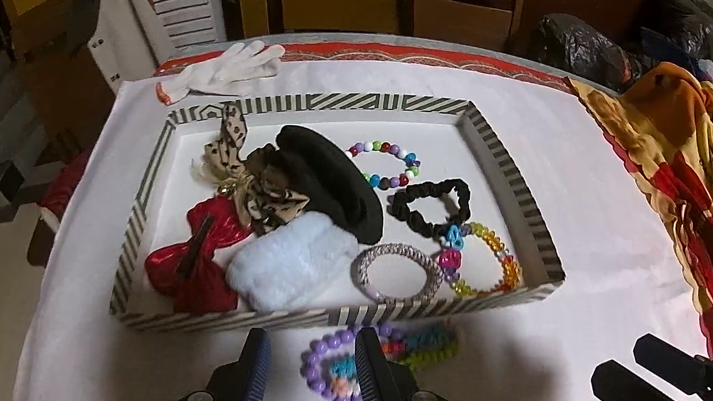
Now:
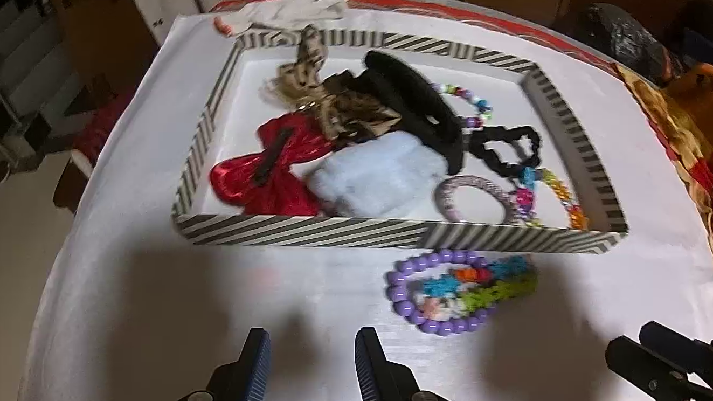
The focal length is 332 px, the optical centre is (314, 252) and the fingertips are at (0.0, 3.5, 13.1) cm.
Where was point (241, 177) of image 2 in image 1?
[169, 268]
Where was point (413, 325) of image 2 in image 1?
[328, 400]
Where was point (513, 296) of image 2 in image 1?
[429, 365]
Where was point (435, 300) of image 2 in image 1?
[343, 380]
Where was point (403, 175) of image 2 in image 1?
[312, 261]
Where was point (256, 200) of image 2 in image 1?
[181, 292]
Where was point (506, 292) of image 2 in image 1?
[420, 364]
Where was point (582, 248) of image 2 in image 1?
[513, 303]
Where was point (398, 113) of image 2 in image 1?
[306, 196]
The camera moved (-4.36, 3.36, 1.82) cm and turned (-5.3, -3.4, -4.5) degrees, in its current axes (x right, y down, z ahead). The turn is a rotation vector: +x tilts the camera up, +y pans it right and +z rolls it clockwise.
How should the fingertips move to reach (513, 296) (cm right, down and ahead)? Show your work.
Match in image 1: (429, 365)
Lens distortion: too large to triangulate
Estimated depth ≈ 18.7 cm
Right of the camera ≈ 13.0 cm
Down from the camera ≈ 2.8 cm
From the fingertips = (right, down, depth) - fingertips = (13.0, 2.8, 18.7) - (0.0, 3.5, 13.1) = (13.0, -0.7, 5.6) cm
Between the fingers? no
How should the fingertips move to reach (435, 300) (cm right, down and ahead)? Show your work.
Match in image 1: (343, 380)
Lens distortion: small
Corrected for the turn = (343, 380) rotated by (5.3, 3.4, 4.5) degrees = (353, 349)
Shift in x = 353 - 435 = -82 px
Pixels from centre = 353 - 314 = 39 px
Depth = (focal length × move right - pixels from centre × move ahead) / shift = (332 × (-4.36) - 39 × 1.82) / (-82) = (-1447.52 - 70.98) / (-82) = -1518.5 / (-82) = 18.5 cm
Right of the camera ≈ 7.2 cm
Down from the camera ≈ 2.8 cm
From the fingertips = (right, down, depth) - fingertips = (7.2, 2.8, 18.5) - (0.0, 3.5, 13.1) = (7.2, -0.7, 5.4) cm
Between the fingers? no
